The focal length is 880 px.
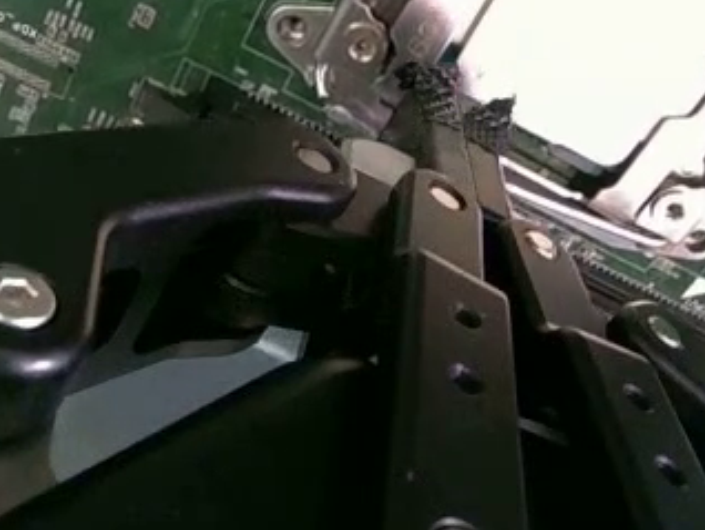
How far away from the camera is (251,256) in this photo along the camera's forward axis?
0.107 m

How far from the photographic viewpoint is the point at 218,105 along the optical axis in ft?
0.544

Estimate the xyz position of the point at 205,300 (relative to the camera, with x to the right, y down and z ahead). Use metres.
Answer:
(-0.018, 0.004, 0.107)

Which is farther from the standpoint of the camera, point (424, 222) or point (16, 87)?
point (16, 87)

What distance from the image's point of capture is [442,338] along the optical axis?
3.43 inches

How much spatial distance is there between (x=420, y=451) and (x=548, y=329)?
3.7cm

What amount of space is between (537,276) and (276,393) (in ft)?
0.152

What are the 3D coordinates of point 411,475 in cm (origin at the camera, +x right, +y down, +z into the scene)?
(0.5, 1.6, 6.9)

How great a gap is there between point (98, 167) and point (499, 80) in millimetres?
86

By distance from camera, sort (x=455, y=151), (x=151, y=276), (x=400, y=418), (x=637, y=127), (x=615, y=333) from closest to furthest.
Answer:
1. (x=400, y=418)
2. (x=151, y=276)
3. (x=615, y=333)
4. (x=455, y=151)
5. (x=637, y=127)

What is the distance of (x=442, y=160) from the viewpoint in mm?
134

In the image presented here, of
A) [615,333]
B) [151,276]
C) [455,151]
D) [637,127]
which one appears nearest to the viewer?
[151,276]

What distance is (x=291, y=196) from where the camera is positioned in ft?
0.344

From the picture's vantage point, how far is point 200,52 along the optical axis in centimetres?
16.5

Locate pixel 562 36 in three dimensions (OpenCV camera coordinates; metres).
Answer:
(0.037, -0.040, 0.151)

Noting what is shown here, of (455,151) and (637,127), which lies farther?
(637,127)

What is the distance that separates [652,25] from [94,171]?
103 mm

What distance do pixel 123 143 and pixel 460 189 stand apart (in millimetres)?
48

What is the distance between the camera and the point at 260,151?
10.8 cm

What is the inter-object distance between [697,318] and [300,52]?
10.4 cm

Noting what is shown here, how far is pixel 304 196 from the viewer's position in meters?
0.106

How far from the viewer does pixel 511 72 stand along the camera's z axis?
0.509 ft

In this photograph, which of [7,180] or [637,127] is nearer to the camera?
[7,180]
